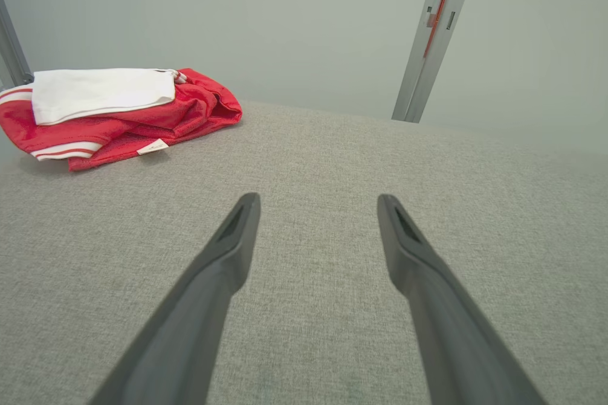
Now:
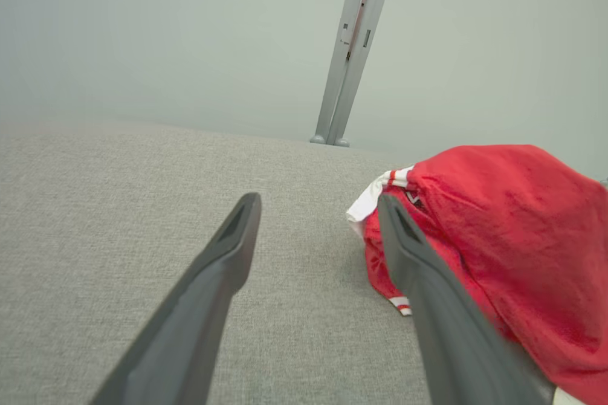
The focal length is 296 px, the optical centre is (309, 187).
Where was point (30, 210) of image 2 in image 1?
[173, 153]
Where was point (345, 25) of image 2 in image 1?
[429, 8]
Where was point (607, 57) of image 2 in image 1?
out of view
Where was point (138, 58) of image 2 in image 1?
[234, 47]
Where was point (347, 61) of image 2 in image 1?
[429, 46]
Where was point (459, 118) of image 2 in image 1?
[548, 105]
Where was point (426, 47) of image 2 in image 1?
[515, 28]
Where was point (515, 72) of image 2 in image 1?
out of view
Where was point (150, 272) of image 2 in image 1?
[270, 203]
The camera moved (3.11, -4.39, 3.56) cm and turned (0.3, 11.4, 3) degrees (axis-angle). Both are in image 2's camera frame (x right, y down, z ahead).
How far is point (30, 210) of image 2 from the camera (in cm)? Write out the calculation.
Match in image 1: (173, 153)
Lens distortion: too large to triangulate
Depth by eye: about 23.6 cm
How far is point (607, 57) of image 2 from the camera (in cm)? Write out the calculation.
Match in image 1: out of view, so can't triangulate
Depth by eye: about 71.2 cm
